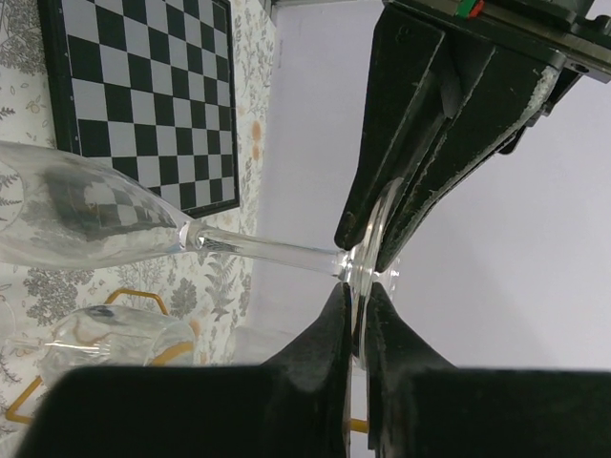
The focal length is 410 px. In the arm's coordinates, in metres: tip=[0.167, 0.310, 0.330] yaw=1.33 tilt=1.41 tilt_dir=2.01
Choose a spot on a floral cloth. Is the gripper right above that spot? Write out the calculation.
Floral cloth: pixel (1, 99)
Going straight down, the gripper lands at: (112, 268)
Error right in the picture ≈ 0.139 m, ignoring height (the point only appears left of the landing spot because of the viewpoint)
Error up in the picture ≈ 0.090 m
Picture right, in the arm's axes = (cos(yaw), sin(yaw)) = (cos(1.33), sin(1.33)) = (0.238, 0.971)
Picture up, in the arm's axes = (-sin(yaw), cos(yaw)) = (-0.971, 0.238)
Move = error right × picture right + error up × picture up = 0.139 × (0.238, 0.971) + 0.090 × (-0.971, 0.238) = (-0.054, 0.156) m
Goal = tip + move = (0.167, 0.310) + (-0.054, 0.156) = (0.113, 0.466) m
Length of the move = √((-0.054)² + 0.156²) = 0.165 m
Lined up (within 0.02 m)? 0.165 ≥ 0.02, so no
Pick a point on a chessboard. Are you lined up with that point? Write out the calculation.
Chessboard: pixel (138, 52)
Going straight down, the gripper lands at: (112, 268)
Error right in the picture ≈ 0.275 m
Error up in the picture ≈ 0.153 m
Picture right, in the arm's axes = (cos(yaw), sin(yaw)) = (cos(1.33), sin(1.33)) = (0.238, 0.971)
Picture up, in the arm's axes = (-sin(yaw), cos(yaw)) = (-0.971, 0.238)
Move = error right × picture right + error up × picture up = 0.275 × (0.238, 0.971) + 0.153 × (-0.971, 0.238) = (-0.083, 0.303) m
Goal = tip + move = (0.167, 0.310) + (-0.083, 0.303) = (0.084, 0.613) m
Length of the move = √((-0.083)² + 0.303²) = 0.314 m
Lined up (within 0.02 m)? 0.314 ≥ 0.02, so no
